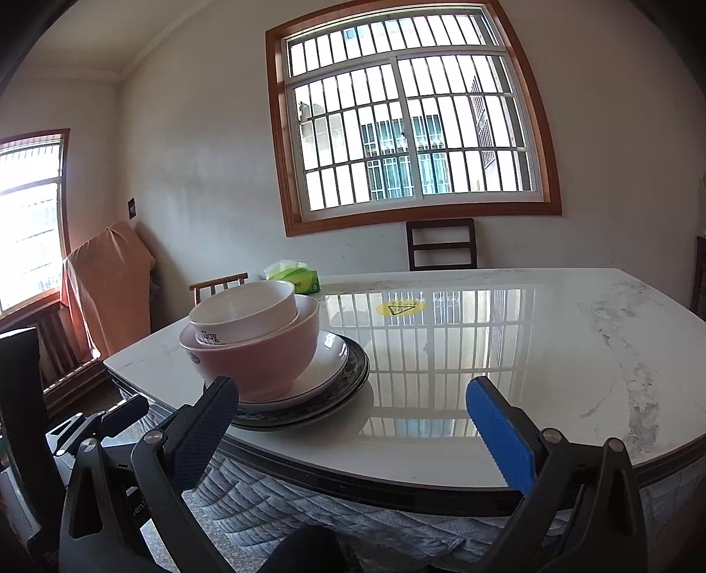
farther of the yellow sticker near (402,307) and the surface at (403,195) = the surface at (403,195)
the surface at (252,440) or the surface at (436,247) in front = the surface at (252,440)
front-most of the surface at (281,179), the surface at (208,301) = the surface at (208,301)
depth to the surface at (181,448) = 6 cm
